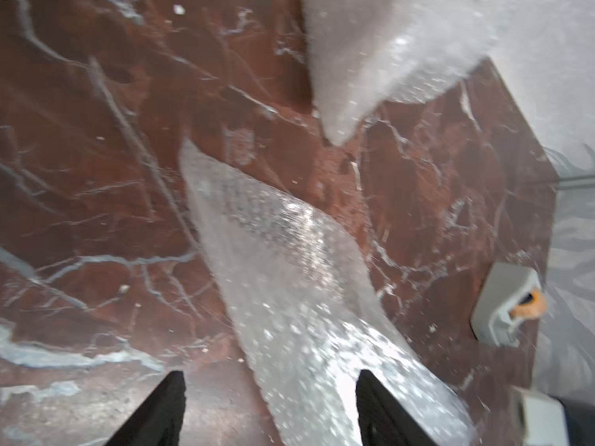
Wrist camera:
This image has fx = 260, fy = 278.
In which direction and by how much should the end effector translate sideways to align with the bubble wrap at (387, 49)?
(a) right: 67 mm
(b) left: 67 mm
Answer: a
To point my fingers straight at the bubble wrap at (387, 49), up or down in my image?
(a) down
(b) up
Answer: b
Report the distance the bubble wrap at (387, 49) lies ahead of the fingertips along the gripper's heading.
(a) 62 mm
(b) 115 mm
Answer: b
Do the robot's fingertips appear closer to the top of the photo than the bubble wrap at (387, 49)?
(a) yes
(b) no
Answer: b
